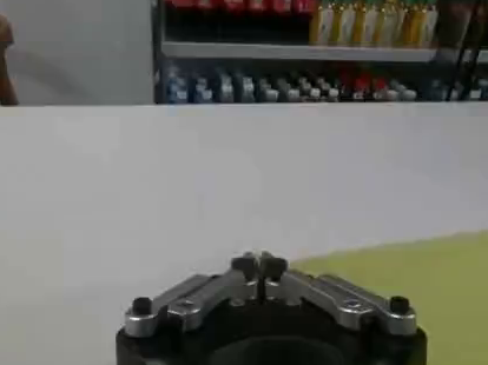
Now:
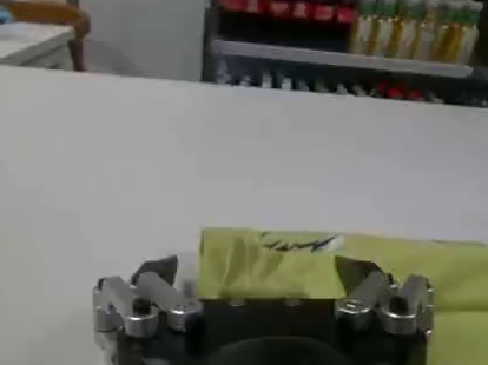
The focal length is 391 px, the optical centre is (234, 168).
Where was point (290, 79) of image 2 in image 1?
[250, 78]
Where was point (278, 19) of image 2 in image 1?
[234, 13]
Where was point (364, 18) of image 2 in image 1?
[325, 6]
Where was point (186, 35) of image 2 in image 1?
[126, 38]
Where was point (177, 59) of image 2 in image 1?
[121, 68]
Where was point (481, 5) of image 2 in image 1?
out of view
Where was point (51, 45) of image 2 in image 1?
out of view
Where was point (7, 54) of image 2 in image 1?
out of view
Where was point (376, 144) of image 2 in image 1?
[435, 171]
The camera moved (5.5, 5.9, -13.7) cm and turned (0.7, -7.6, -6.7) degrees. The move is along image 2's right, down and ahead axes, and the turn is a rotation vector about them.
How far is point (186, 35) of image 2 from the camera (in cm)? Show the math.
In image 1: (126, 38)
Lens distortion: small
With the camera's turn undone = (126, 38) rotated by (-0.7, 7.6, 6.7) degrees = (195, 38)
Shift in x = 195 - 186 = 9 px, too small to triangulate
Estimated depth ≈ 180.0 cm
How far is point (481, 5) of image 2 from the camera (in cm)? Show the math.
In image 1: out of view, so can't triangulate
Estimated depth ≈ 124.6 cm
